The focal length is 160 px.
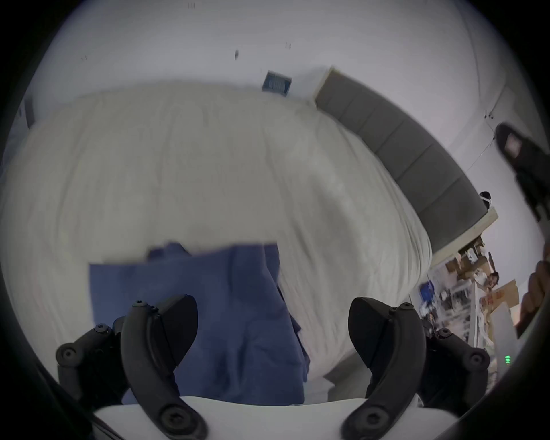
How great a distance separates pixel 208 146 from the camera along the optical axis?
31.0 centimetres

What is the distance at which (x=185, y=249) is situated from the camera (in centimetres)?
19.7

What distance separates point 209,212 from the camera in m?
0.242

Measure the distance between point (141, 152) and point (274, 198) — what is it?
11.59 inches

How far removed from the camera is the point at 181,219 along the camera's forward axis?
217 mm

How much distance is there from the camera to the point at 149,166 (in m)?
0.232

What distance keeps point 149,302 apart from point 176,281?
0.045 m

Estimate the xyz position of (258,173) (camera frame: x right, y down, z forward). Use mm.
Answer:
(-34, -96, 324)

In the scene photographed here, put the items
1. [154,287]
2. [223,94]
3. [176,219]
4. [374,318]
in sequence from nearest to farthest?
[374,318]
[154,287]
[176,219]
[223,94]

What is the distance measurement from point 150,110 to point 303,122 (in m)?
0.511

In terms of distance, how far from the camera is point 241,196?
28.1cm

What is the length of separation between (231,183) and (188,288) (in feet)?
0.639

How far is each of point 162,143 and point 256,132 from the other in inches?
9.49

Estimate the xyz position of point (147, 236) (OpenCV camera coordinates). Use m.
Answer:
(-0.181, 0.023, 0.183)

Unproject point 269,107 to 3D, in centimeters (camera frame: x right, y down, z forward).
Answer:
(-2.0, -41.3, 50.4)

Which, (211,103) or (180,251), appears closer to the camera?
(180,251)

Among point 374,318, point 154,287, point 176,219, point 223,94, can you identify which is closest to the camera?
point 374,318

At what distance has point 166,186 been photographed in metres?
0.231

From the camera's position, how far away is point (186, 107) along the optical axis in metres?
0.358

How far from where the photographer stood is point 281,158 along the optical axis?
371 mm

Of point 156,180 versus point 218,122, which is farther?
point 218,122

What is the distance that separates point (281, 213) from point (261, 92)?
2.117 feet

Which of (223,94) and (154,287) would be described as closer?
(154,287)
